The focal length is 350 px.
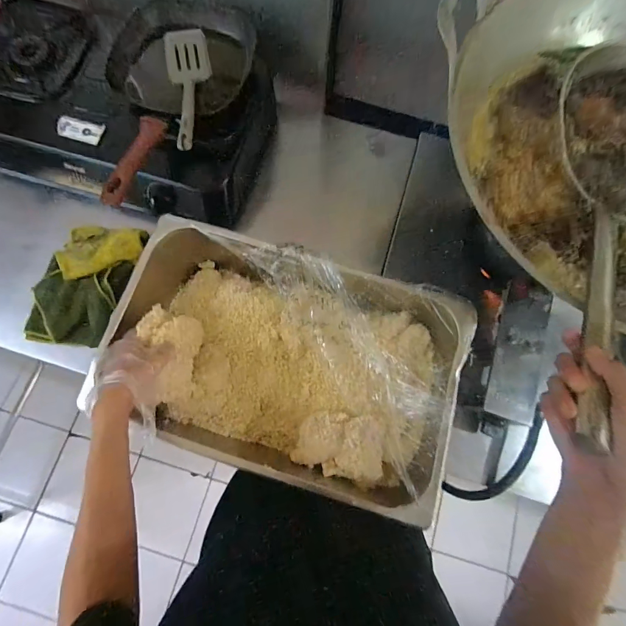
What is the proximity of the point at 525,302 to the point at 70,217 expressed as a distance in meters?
0.936

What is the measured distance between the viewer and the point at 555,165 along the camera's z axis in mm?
524

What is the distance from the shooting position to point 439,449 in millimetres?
491

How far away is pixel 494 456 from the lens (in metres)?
0.629

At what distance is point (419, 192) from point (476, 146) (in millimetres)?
244

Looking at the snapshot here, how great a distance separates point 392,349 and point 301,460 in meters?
0.230

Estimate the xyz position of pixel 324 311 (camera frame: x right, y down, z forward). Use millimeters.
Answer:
(19, -3, 588)

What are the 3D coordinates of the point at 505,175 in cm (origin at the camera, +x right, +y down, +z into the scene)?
(29.0, -20.8, 52.4)

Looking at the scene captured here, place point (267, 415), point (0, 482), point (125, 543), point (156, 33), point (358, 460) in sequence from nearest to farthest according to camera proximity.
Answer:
1. point (125, 543)
2. point (358, 460)
3. point (267, 415)
4. point (156, 33)
5. point (0, 482)

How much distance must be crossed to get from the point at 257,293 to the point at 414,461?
379 millimetres

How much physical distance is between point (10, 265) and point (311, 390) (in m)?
0.698

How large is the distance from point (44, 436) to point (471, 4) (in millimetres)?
1888

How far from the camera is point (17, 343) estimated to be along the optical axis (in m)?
0.673

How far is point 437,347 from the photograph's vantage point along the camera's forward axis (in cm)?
58.9

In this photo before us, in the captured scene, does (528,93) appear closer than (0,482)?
Yes

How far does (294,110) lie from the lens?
0.800 metres

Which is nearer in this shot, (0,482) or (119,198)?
(119,198)

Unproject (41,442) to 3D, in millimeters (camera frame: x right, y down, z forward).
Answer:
(-1121, 534, 1434)

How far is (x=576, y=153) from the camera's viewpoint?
547mm

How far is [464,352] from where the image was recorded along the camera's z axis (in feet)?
1.692

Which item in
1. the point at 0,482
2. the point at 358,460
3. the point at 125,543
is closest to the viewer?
the point at 125,543

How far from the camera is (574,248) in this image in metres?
0.489

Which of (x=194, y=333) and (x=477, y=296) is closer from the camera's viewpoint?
(x=194, y=333)
